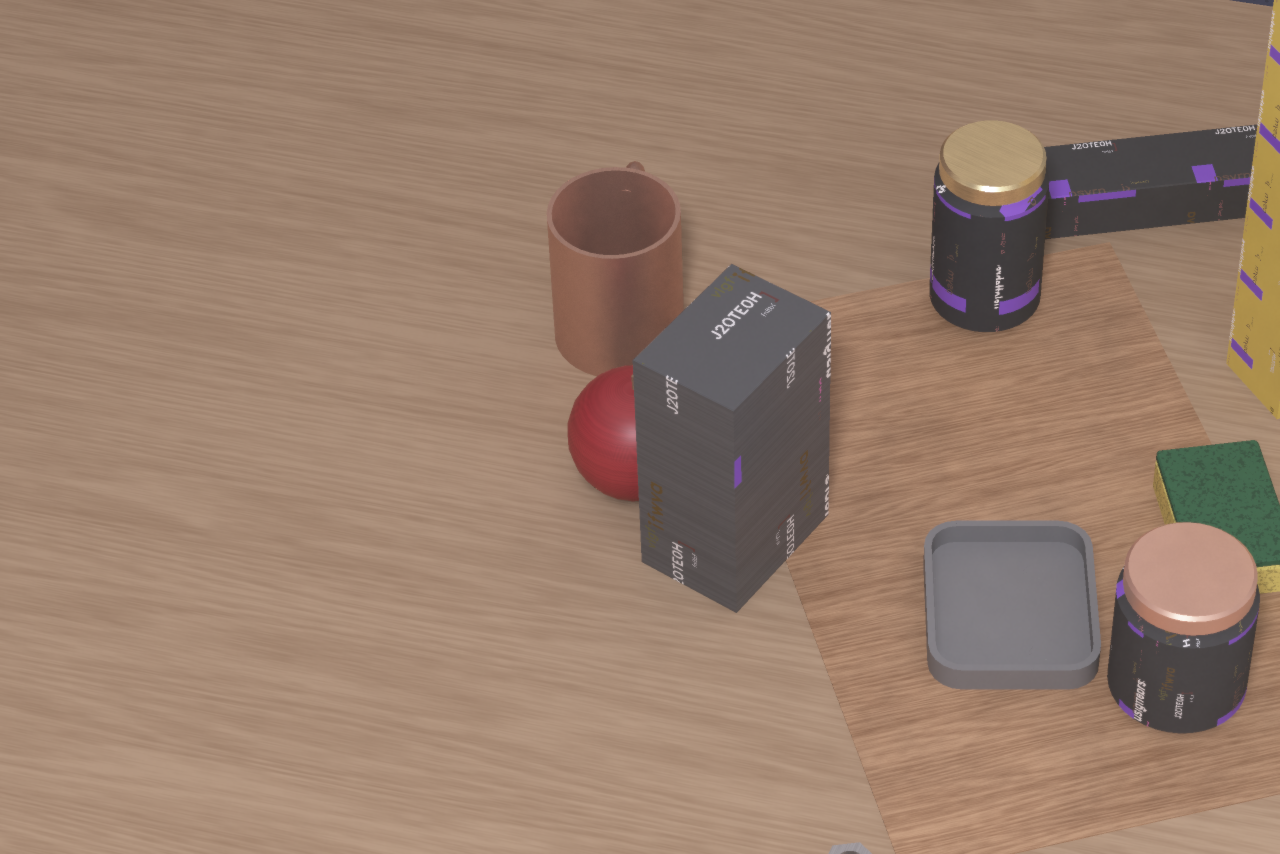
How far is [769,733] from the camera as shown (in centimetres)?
189.5

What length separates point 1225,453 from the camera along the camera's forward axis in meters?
1.99

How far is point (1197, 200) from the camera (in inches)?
84.61

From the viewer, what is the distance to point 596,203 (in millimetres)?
2083

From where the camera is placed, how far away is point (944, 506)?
2.00 metres

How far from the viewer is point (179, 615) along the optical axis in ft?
6.45

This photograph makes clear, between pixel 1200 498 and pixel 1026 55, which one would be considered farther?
pixel 1026 55

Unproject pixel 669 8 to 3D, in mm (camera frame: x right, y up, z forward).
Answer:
(20, 280, 2324)

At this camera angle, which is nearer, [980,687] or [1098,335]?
[980,687]

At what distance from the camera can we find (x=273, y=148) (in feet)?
7.34

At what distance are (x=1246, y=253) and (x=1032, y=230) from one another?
127 millimetres

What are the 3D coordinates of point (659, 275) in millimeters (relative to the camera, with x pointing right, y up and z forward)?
(11, 89, 2037)

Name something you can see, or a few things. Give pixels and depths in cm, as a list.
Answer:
- box (1149,181): 213.9 cm
- jar (1183,628): 182.0 cm

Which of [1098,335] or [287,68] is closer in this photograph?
[1098,335]

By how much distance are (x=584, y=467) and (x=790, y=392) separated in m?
0.16

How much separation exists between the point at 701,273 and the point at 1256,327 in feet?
1.13

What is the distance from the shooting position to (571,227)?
6.836 ft

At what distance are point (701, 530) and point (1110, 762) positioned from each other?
257mm
